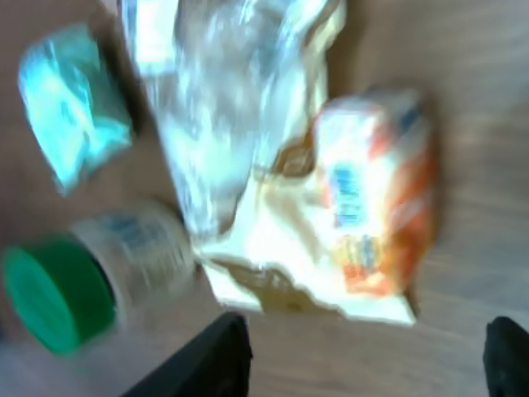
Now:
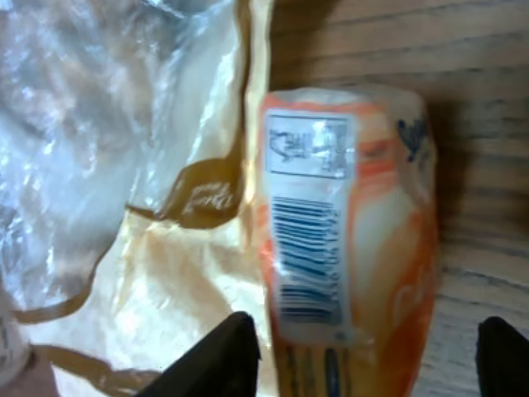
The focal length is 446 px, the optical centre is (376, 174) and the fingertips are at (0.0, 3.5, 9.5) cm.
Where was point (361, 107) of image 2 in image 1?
[369, 110]
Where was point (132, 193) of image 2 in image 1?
[253, 159]
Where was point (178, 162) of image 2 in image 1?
[278, 140]
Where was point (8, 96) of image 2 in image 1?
[181, 107]
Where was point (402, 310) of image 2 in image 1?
[401, 217]
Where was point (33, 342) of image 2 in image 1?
[204, 252]
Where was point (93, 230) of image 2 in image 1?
[232, 184]
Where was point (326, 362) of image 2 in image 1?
[363, 244]
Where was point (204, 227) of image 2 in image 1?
[297, 176]
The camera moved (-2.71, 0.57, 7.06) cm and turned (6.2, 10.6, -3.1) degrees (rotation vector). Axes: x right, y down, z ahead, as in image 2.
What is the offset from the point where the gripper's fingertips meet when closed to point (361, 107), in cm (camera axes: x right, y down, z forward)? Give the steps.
Match in image 1: (369, 110)
Lens distortion: small
Corrected for the turn = (369, 110) rotated by (-6.2, -10.6, 3.1) degrees = (288, 155)
Shift in x = 288 - 361 = -73 px
Pixels from centre = 288 - 376 = -88 px
Depth = (focal length * move right - pixels from centre * move ahead) / shift = (446 * (-2.71) - (-88) * 7.06) / (-73) = (-1208.66 - (-621.28)) / (-73) = -587.38 / (-73) = 8.0 cm
Right of the camera = (x - centre x) * depth / focal length = (361 - 376) * 8.0 / 446 = -0.3 cm
Down from the camera = (y - centre y) * depth / focal length = (107 - 174) * 8.0 / 446 = -1.2 cm
Offset = (right, down, depth) - fingertips = (-0.3, -1.2, 8.0) - (0.0, 3.5, 9.5) = (-0.3, -4.7, -1.5) cm
Between the fingers? no
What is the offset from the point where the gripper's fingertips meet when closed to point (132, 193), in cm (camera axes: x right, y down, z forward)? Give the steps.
Match in image 1: (253, 159)
Lens distortion: small
Corrected for the turn = (253, 159) rotated by (-6.2, -10.6, 3.1) degrees = (158, 199)
Shift in x = 158 - 132 = 26 px
Pixels from centre = 158 - 376 = -218 px
Depth = (focal length * move right - pixels from centre * move ahead) / shift = (446 * (-2.71) - (-218) * 7.06) / 26 = (-1208.66 - (-1539.08)) / 26 = 330.42 / 26 = 12.7 cm
Right of the camera = (x - centre x) * depth / focal length = (132 - 376) * 12.7 / 446 = -6.9 cm
Down from the camera = (y - centre y) * depth / focal length = (193 - 174) * 12.7 / 446 = 0.5 cm
Offset = (right, down, depth) - fingertips = (-6.9, 0.5, 12.7) - (0.0, 3.5, 9.5) = (-6.9, -3.0, 3.2) cm
Between the fingers? no
